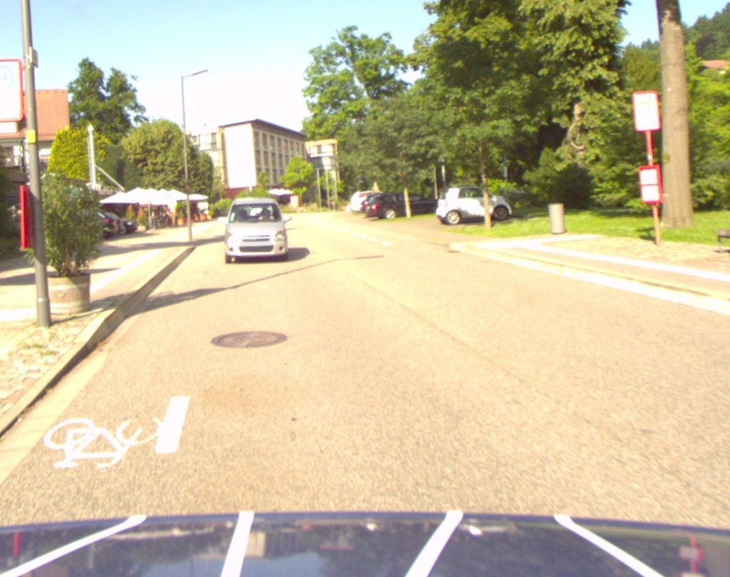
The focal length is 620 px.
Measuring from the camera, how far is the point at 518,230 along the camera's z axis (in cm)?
2027

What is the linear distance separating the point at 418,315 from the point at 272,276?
5.22 meters

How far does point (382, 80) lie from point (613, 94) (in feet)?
73.8

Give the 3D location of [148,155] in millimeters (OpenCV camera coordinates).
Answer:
(-21364, -12959, 56413)

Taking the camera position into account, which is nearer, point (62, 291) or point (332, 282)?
point (62, 291)

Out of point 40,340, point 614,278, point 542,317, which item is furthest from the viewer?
point 614,278

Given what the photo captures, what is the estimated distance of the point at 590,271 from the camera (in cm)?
1173

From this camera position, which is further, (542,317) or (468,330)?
(542,317)

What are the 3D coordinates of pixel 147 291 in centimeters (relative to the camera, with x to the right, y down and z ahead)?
(-401, 7, 1079)

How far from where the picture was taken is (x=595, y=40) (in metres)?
38.4

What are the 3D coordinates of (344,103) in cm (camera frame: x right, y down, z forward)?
(-223, -1720, 5621)

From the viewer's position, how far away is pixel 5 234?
60.4ft

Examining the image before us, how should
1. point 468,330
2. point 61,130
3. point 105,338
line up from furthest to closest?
point 61,130 → point 468,330 → point 105,338

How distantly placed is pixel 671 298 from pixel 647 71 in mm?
45474

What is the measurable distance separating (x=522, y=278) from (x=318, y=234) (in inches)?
611

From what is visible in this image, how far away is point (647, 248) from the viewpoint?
13889 millimetres

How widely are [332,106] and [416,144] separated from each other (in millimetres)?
31011

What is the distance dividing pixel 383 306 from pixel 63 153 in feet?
176

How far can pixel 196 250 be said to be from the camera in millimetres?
20853

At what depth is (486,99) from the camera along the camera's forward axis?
2177cm

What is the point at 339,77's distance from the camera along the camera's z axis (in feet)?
182

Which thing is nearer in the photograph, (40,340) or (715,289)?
(40,340)

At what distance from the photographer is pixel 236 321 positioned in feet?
29.1
